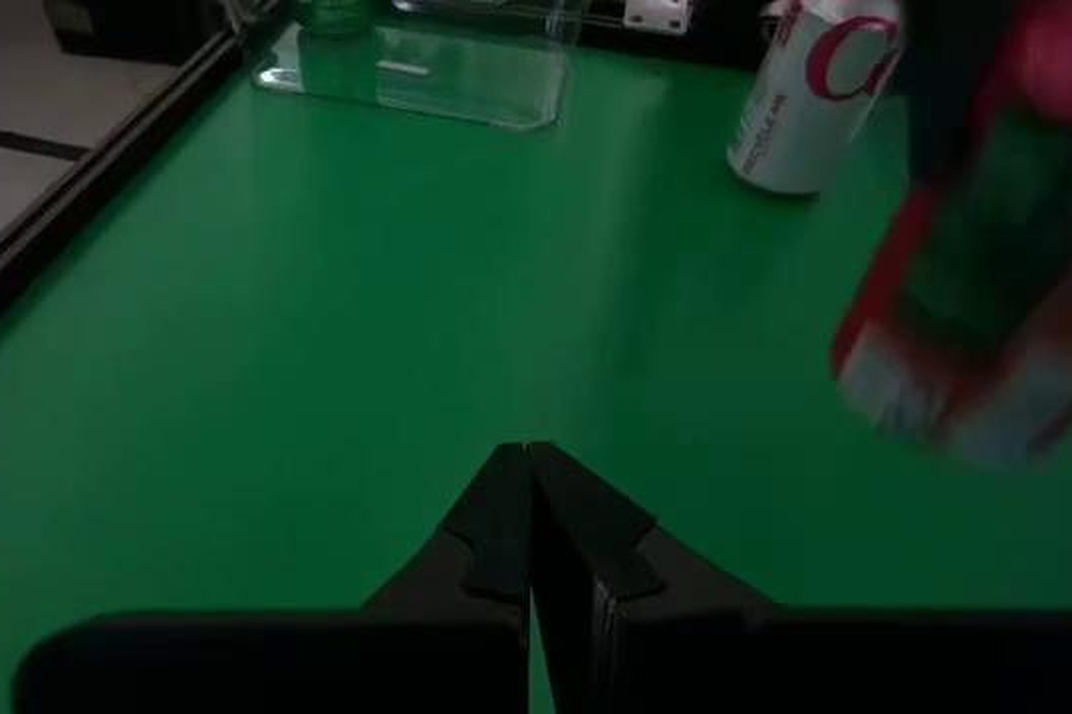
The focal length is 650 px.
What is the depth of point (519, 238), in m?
0.377
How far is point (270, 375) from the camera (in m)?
0.307
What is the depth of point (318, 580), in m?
0.247
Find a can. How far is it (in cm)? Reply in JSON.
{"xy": [836, 46], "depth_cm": 33.5}
